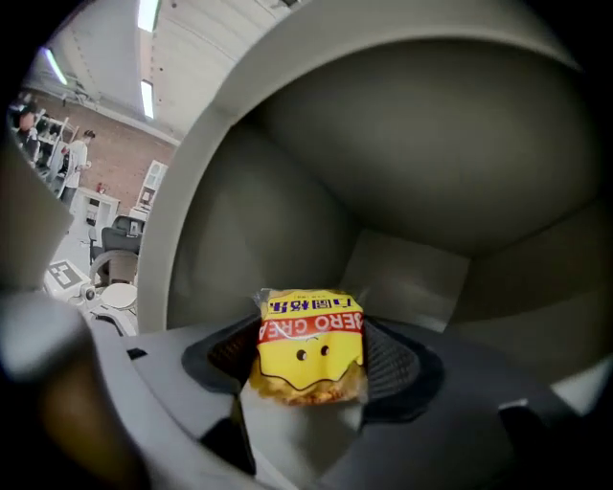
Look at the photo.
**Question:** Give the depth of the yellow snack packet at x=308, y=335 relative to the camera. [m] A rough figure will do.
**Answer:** About 0.07 m.

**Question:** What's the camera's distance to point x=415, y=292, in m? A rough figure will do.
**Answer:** It's about 0.28 m away.

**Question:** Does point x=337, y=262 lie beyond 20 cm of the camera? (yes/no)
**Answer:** Yes

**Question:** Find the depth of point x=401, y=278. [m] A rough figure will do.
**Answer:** Somewhere near 0.31 m.

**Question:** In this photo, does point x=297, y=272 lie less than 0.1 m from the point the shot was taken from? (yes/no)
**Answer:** No

